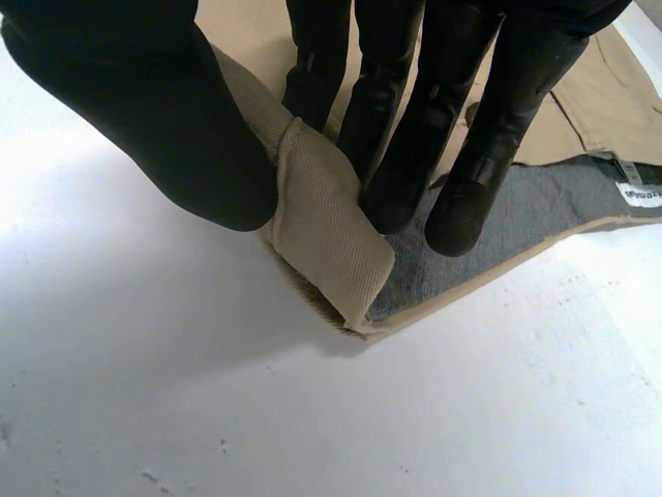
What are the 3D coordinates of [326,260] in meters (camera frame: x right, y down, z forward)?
(0.000, 0.004, 0.114)

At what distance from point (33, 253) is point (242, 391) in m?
0.066

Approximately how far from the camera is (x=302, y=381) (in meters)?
0.118

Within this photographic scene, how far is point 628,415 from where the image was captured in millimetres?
165

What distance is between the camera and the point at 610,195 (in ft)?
0.772

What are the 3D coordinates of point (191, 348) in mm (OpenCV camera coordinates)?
(-37, 28, 110)

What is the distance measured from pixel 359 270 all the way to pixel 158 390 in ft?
0.198

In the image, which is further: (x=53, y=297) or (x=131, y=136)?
(x=53, y=297)

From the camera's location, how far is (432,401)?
13.2 centimetres

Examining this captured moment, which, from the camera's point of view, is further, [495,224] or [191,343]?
[495,224]

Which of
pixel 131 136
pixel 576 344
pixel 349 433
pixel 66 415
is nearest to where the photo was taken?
pixel 131 136

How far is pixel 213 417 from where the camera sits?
0.105m

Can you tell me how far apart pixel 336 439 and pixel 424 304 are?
0.186 ft

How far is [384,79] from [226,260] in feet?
0.278

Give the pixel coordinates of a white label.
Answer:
[636,193]

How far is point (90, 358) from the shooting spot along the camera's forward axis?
100 millimetres

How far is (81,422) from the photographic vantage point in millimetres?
94

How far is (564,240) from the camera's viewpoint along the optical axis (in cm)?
20.0
